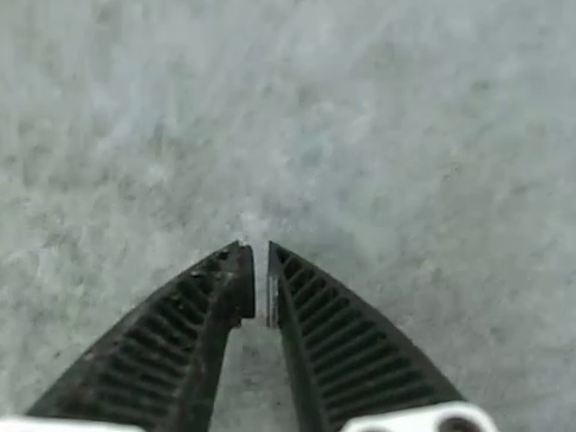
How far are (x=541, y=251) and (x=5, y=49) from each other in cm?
17.4

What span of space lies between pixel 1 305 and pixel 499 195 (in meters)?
0.15

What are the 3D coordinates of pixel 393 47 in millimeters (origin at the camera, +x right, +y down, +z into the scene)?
(34, -54, 170)

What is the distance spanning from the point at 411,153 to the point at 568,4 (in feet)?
0.28

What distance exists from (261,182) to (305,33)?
0.160 feet

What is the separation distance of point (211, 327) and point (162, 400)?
0.02 m

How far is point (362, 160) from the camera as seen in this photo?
0.17 metres

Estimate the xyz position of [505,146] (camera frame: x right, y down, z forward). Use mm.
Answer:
(73, -23, 178)

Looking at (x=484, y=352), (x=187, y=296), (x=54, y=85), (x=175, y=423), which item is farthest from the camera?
(x=484, y=352)

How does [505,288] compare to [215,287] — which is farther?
[505,288]

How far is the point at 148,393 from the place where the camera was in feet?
0.29

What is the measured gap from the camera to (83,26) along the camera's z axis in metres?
0.15

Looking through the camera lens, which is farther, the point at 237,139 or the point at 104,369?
the point at 237,139

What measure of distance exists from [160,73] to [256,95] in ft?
0.09

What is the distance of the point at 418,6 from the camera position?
174mm

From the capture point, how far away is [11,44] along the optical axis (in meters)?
0.14

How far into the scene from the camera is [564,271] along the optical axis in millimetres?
182

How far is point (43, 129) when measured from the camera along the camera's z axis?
0.479 ft

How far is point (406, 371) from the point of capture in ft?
0.30

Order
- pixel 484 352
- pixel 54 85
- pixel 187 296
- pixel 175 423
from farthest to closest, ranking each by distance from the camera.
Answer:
pixel 484 352 → pixel 54 85 → pixel 187 296 → pixel 175 423

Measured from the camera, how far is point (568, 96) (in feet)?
0.61

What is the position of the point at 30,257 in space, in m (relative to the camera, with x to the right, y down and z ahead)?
(-0.068, 0.011, 0.143)

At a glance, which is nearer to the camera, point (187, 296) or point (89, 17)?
point (187, 296)
